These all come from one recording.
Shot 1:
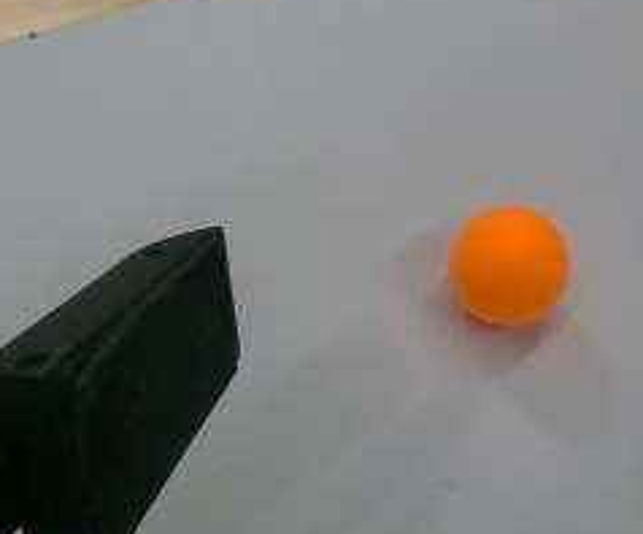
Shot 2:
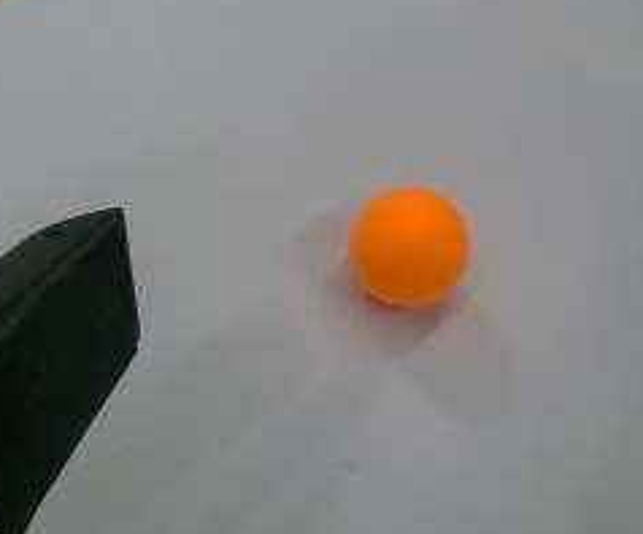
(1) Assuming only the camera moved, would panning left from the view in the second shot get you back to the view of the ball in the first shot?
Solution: yes
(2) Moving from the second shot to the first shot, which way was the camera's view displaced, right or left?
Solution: left
